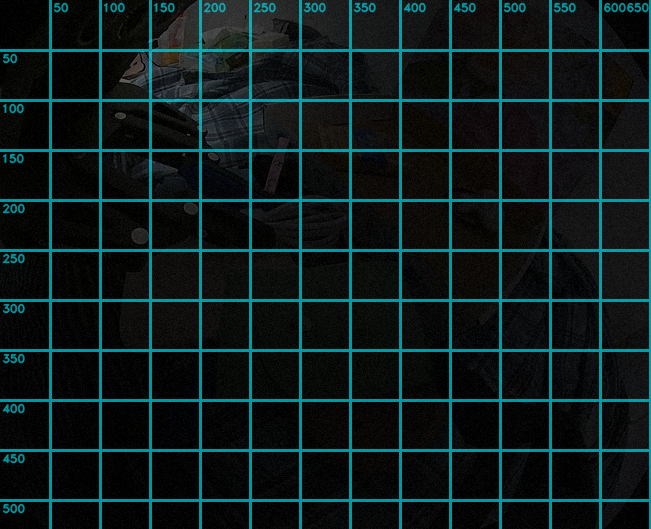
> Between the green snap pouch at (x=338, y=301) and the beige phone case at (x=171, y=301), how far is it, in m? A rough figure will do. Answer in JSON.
{"result_m": 0.09}
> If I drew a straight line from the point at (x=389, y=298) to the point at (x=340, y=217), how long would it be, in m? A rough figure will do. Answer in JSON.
{"result_m": 0.05}
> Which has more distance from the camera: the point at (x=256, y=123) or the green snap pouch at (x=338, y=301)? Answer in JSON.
{"result": "point at (x=256, y=123)"}
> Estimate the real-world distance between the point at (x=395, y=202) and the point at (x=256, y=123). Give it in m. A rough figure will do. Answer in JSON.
{"result_m": 0.19}
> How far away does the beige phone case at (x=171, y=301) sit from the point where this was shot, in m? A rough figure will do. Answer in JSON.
{"result_m": 0.11}
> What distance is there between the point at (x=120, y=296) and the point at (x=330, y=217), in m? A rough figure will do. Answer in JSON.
{"result_m": 0.14}
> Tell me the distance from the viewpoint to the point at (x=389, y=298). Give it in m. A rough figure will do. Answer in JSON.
{"result_m": 0.12}
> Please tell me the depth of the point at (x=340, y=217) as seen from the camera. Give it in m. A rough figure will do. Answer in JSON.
{"result_m": 0.14}
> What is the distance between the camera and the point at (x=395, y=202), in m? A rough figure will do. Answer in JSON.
{"result_m": 0.20}
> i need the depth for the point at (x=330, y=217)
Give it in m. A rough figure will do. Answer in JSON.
{"result_m": 0.14}
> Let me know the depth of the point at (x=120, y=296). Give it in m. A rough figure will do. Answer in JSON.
{"result_m": 0.11}
